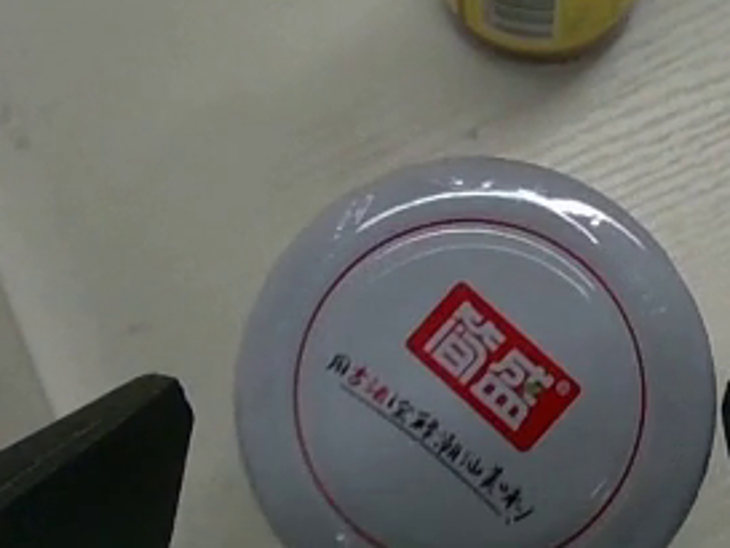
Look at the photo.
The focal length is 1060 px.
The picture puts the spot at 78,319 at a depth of 24.1 centimeters.
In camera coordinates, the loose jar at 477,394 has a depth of 12.3 centimeters.
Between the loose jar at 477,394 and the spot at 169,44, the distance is 14.8 centimeters.
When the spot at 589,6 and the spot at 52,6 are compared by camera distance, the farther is the spot at 52,6.
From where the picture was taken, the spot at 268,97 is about 23.8 centimeters away.
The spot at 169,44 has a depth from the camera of 24.2 centimeters.
